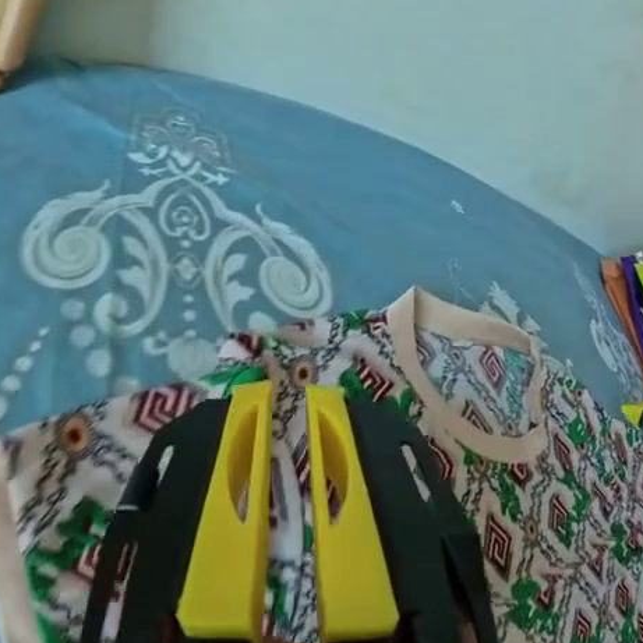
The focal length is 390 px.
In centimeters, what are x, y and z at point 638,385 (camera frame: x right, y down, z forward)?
(72.4, 10.7, 71.8)

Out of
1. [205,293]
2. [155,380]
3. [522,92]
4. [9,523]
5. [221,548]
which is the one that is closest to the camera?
[221,548]

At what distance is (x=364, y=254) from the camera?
451 millimetres

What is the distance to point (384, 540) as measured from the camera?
6.9 cm

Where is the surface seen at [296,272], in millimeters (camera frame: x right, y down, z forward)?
(-24, -48, 386)

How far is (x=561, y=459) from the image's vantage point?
424 mm

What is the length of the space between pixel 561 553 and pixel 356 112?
0.726 m

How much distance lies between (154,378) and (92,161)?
0.260 meters

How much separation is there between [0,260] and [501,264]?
2.183 ft

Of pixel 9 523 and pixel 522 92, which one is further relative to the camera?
pixel 522 92

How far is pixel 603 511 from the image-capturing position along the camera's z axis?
418 mm

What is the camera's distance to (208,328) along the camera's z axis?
30.6cm

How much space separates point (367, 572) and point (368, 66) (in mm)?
721

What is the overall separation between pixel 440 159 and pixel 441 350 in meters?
0.504

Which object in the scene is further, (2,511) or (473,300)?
(473,300)

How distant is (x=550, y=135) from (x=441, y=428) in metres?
0.765

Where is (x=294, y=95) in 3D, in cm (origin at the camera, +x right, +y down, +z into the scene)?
(-3.8, -38.3, 61.2)

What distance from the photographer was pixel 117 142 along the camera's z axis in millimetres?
384

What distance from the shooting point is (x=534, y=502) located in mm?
360

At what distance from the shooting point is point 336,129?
617 mm

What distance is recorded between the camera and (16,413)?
20.1 cm

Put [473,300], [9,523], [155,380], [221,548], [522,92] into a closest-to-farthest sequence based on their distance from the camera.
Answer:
[221,548]
[9,523]
[155,380]
[473,300]
[522,92]

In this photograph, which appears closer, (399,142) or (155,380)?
(155,380)
